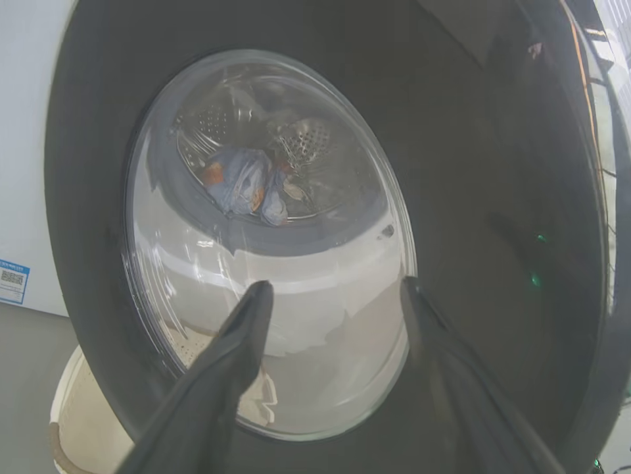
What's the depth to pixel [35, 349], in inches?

20.7 inches.

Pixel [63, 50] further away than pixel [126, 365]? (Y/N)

N.

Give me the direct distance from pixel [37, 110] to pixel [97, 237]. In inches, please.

5.4 inches.

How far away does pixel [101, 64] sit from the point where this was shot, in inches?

10.7 inches.

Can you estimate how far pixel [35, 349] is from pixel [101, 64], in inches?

19.4 inches.

